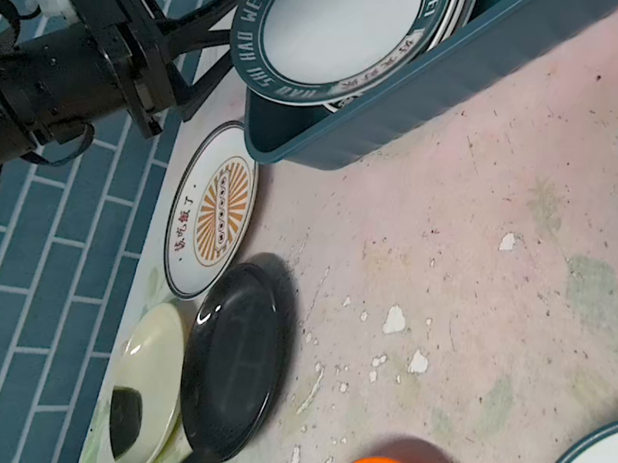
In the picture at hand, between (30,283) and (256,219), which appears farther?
(30,283)

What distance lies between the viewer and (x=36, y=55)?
0.340 metres

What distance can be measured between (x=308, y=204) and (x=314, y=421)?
17.0 centimetres

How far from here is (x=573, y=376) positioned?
0.821 feet

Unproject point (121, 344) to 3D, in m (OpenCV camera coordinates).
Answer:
(-0.213, 0.124, 0.737)

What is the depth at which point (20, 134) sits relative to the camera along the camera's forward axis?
13.80 inches

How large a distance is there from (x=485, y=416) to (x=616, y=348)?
86 mm

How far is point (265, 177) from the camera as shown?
1.835 feet

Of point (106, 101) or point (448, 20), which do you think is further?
point (106, 101)

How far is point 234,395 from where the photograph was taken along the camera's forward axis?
1.590 feet

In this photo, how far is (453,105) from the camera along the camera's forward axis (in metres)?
0.361

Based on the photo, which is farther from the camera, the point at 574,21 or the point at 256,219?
the point at 256,219

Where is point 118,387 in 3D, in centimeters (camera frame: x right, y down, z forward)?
(-19.3, 15.5, 66.4)

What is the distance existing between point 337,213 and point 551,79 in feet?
0.685

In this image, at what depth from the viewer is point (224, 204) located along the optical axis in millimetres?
607

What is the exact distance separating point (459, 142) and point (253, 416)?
0.838 ft

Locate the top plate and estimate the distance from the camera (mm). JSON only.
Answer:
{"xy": [345, 11], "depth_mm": 412}

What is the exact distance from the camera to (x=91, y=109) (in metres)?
0.358
